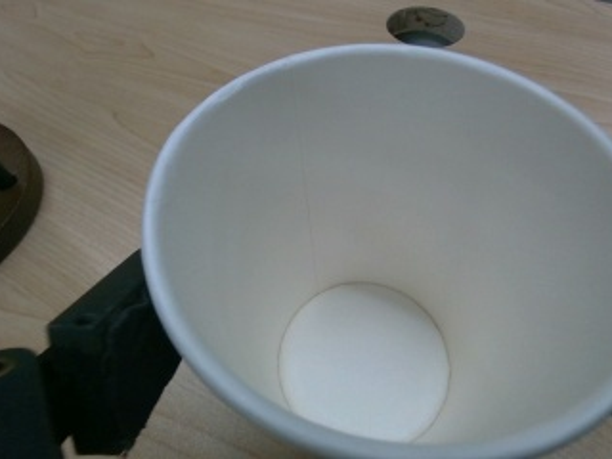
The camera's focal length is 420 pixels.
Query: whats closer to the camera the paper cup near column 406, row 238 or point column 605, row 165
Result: point column 605, row 165
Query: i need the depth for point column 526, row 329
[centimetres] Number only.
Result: 7.8
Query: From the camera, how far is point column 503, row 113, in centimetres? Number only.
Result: 7.3
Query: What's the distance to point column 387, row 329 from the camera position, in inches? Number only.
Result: 4.9
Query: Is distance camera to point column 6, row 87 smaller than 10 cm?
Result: No.
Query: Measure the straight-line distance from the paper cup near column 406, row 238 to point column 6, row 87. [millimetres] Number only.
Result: 244
